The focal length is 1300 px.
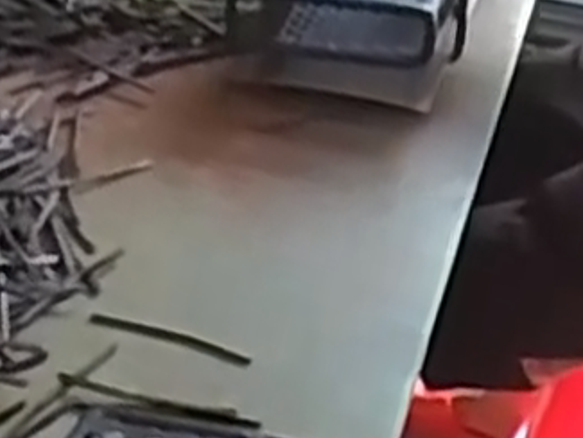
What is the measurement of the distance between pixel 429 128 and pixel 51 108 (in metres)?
0.27

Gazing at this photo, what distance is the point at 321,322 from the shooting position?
733 mm

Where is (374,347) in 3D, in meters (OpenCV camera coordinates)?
(0.045, 0.071, 0.720)

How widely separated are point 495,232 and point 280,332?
0.31m

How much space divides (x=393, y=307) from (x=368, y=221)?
0.09 m

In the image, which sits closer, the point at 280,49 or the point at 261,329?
the point at 261,329

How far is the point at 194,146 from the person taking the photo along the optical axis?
0.90m

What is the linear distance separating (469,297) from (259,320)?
0.921ft

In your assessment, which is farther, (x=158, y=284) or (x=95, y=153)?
(x=95, y=153)

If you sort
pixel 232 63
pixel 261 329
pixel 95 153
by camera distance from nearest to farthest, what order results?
pixel 261 329, pixel 95 153, pixel 232 63

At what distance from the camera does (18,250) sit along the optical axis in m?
0.75

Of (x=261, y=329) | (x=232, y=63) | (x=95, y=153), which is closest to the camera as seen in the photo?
(x=261, y=329)

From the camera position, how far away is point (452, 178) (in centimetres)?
86.2

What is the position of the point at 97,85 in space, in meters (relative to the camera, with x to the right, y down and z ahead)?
(-0.144, -0.099, 0.966)

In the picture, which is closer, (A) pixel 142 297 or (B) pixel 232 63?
(A) pixel 142 297

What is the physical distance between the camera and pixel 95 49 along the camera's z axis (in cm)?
101.1

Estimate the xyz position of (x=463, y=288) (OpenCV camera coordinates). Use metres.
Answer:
(0.126, 0.051, 0.962)

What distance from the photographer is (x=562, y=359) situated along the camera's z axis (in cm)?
97.9

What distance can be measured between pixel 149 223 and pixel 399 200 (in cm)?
16.4

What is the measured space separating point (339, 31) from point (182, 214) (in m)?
0.20

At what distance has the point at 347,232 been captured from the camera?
2.676 feet

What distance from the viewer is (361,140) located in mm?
917

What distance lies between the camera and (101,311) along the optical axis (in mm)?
731
